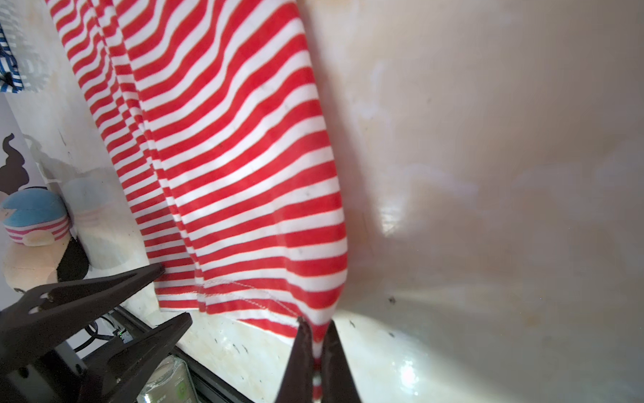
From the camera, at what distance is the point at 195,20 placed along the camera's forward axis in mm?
96

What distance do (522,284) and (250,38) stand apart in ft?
0.35

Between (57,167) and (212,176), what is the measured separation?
0.43m

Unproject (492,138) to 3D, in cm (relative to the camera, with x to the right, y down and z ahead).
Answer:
(4.2, -1.5, 6.0)

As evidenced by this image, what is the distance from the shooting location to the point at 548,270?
0.205ft

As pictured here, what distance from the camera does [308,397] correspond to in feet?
0.20

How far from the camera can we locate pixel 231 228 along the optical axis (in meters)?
0.13

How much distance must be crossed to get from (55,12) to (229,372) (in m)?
0.30

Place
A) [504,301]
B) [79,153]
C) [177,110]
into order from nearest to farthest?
[504,301] → [177,110] → [79,153]

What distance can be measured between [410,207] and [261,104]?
0.06 metres

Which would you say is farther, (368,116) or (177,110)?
(177,110)

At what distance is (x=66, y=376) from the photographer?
0.562ft

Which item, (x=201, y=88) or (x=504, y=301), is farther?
(x=201, y=88)

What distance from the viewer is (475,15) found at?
5.5 cm

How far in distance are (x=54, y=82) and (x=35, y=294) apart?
0.21 metres

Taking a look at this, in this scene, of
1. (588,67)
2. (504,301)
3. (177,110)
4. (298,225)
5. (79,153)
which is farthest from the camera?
(79,153)

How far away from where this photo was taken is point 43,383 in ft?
0.47

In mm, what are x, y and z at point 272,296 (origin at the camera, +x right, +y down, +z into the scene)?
(-26, 46, 126)

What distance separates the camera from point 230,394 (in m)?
0.22

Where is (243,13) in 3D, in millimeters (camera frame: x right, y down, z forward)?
(-26, -59, 79)

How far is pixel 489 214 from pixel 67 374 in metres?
0.27

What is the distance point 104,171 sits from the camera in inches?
9.26

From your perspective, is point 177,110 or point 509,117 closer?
point 509,117
